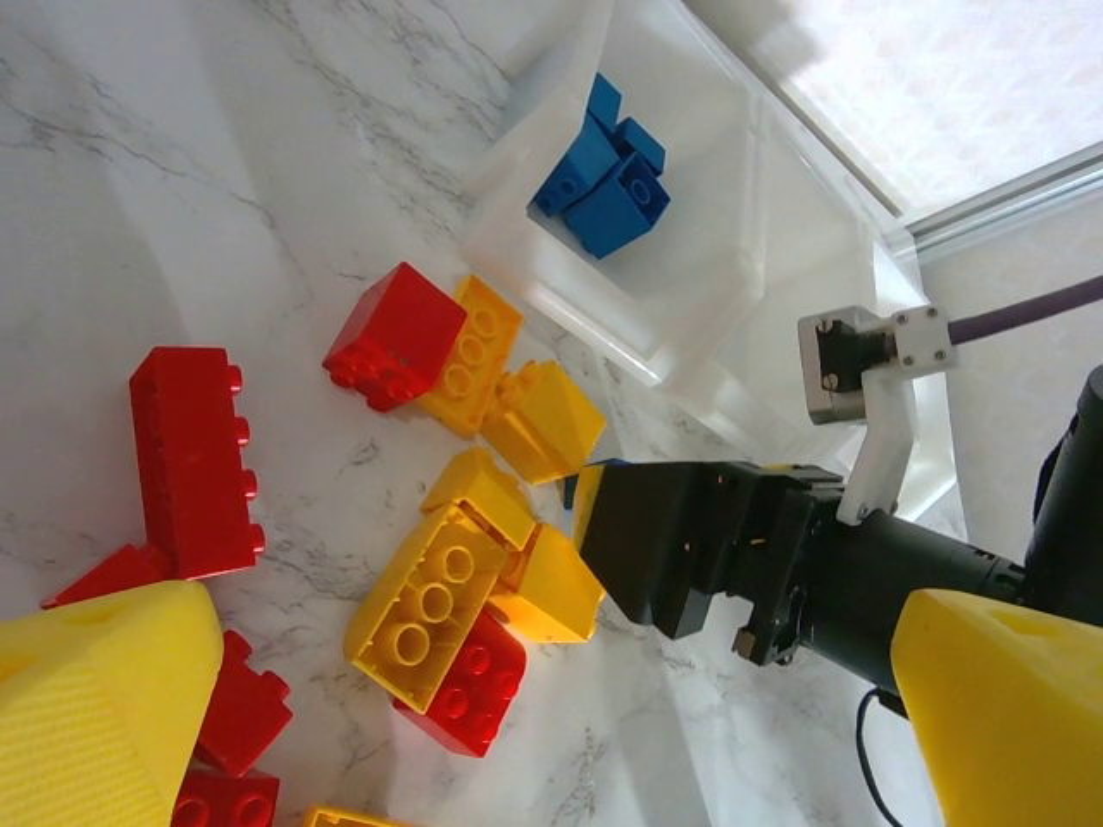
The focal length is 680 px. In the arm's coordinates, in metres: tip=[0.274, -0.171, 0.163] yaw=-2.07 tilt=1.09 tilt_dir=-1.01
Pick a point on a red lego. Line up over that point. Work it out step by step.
Red lego: at (388, 354)
Where the gripper would land: (241, 639)
Error right in the image: about 0.031 m
Error up in the image: about 0.094 m
Image right, in the arm's axes = (cos(yaw), sin(yaw)) = (cos(-2.07), sin(-2.07)) = (-0.479, -0.878)
Image up, in the arm's axes = (-sin(yaw), cos(yaw)) = (0.878, -0.479)
Move = error right * image right + error up * image up = 0.031 * (-0.479, -0.878) + 0.094 * (0.878, -0.479) = (0.068, -0.072) m
Goal = tip + move = (0.274, -0.171) + (0.068, -0.072) = (0.342, -0.243) m
Length of the move = sqrt(0.068^2 + (-0.072)^2) = 0.099 m
Lined up to begin with (within 0.02 m)? 0.099 >= 0.02, so no
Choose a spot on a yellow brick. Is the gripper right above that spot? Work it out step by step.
Yellow brick: at (411, 624)
Where the gripper would land: (241, 639)
Error right in the image: about 0.055 m
Error up in the image: about 0.007 m
Image right, in the arm's axes = (cos(yaw), sin(yaw)) = (cos(-2.07), sin(-2.07)) = (-0.479, -0.878)
Image up, in the arm's axes = (-sin(yaw), cos(yaw)) = (0.878, -0.479)
Move = error right * image right + error up * image up = 0.055 * (-0.479, -0.878) + 0.007 * (0.878, -0.479) = (-0.020, -0.052) m
Goal = tip + move = (0.274, -0.171) + (-0.020, -0.052) = (0.254, -0.223) m
Length of the move = sqrt((-0.020)^2 + (-0.052)^2) = 0.056 m
Lined up (within 0.02 m)? 0.056 >= 0.02, so no
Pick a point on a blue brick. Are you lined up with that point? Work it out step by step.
Blue brick: at (626, 205)
Where the gripper would land: (241, 639)
Error right in the image: about 0.142 m
Error up in the image: about 0.208 m
Image right, in the arm's axes = (cos(yaw), sin(yaw)) = (cos(-2.07), sin(-2.07)) = (-0.479, -0.878)
Image up, in the arm's axes = (-sin(yaw), cos(yaw)) = (0.878, -0.479)
Move = error right * image right + error up * image up = 0.142 * (-0.479, -0.878) + 0.208 * (0.878, -0.479) = (0.115, -0.224) m
Goal = tip + move = (0.274, -0.171) + (0.115, -0.224) = (0.389, -0.395) m
Length of the move = sqrt(0.115^2 + (-0.224)^2) = 0.252 m
Lined up (within 0.02 m)? 0.252 >= 0.02, so no
